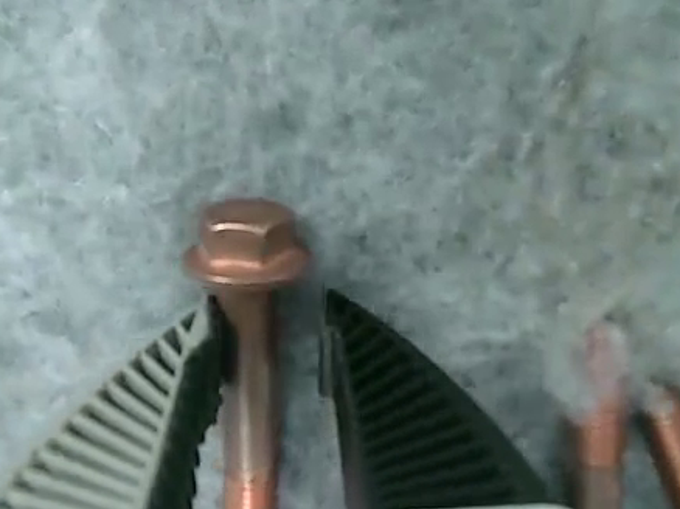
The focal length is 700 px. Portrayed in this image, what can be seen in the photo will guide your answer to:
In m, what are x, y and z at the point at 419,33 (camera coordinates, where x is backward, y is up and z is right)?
(-0.111, 0.035, 0.013)

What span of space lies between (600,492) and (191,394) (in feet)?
0.270

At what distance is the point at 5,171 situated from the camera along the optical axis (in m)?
0.109

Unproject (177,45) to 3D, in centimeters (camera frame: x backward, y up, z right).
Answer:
(-10.6, 3.2, -2.5)

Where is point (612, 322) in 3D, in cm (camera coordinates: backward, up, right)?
(-13.0, -1.2, 4.9)

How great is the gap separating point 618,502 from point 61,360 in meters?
0.107

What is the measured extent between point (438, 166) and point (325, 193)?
19 millimetres

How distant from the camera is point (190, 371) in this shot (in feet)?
0.342

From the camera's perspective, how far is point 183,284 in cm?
11.8

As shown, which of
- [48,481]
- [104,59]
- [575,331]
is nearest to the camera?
[48,481]

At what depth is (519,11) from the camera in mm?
112

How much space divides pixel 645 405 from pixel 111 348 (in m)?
0.099

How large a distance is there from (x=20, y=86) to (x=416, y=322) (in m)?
0.076

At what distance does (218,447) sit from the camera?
0.126 m

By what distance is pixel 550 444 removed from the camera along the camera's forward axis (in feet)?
0.451

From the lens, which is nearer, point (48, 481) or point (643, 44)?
point (48, 481)

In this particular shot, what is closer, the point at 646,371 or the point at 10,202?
the point at 10,202

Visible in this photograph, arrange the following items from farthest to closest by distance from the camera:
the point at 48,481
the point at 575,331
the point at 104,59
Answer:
the point at 575,331
the point at 104,59
the point at 48,481

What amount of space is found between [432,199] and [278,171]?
2.6 centimetres

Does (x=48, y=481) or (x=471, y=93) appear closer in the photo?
(x=48, y=481)

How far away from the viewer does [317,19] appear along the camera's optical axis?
10.8 cm

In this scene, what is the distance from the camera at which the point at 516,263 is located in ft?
0.407

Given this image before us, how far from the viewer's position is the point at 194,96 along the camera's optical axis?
4.29 inches
